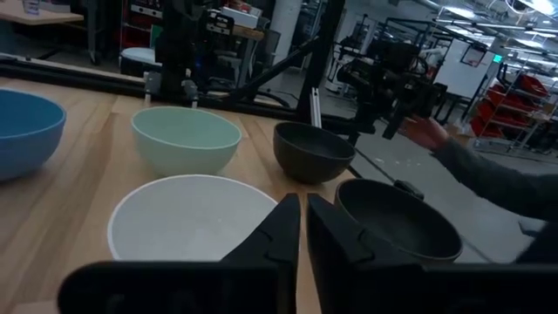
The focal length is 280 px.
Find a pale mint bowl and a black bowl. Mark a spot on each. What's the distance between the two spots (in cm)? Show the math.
Pale mint bowl: at (187, 139), depth ≈ 48.4 cm
Black bowl: at (301, 152), depth ≈ 44.7 cm
Gap across the image ≈ 19.5 cm
Depth gap = 48.4 - 44.7 = 3.7 cm
Distance = sqrt(gap across the image^2 + depth gap^2) = sqrt(19.5^2 + 3.7^2) = 19.8 cm
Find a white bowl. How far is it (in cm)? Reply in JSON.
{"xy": [187, 217], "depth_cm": 29.2}
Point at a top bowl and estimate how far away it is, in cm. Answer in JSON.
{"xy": [31, 116], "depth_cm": 37.0}
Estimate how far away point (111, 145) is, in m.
0.447
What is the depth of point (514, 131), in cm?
491.9
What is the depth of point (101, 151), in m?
0.423
